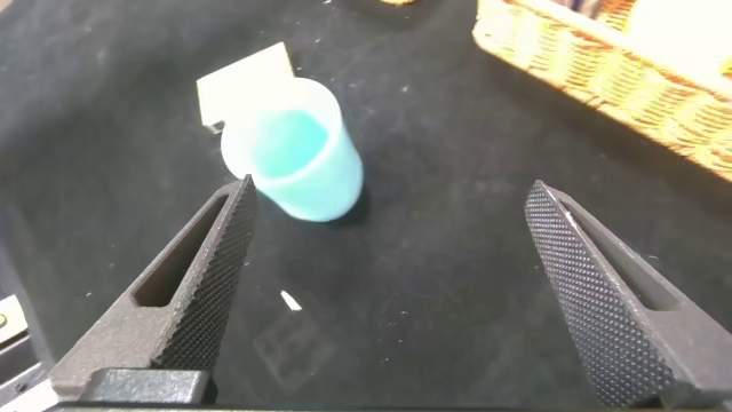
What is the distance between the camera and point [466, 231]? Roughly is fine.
Roughly 28 centimetres from the viewpoint.
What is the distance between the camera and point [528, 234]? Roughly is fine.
Roughly 27 centimetres from the viewpoint.
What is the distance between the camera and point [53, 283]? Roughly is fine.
Roughly 36 centimetres from the viewpoint.
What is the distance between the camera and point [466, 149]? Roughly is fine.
Roughly 30 centimetres from the viewpoint.
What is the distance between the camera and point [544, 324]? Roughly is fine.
Roughly 24 centimetres from the viewpoint.
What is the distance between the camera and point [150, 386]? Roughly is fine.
Roughly 6 centimetres from the viewpoint.
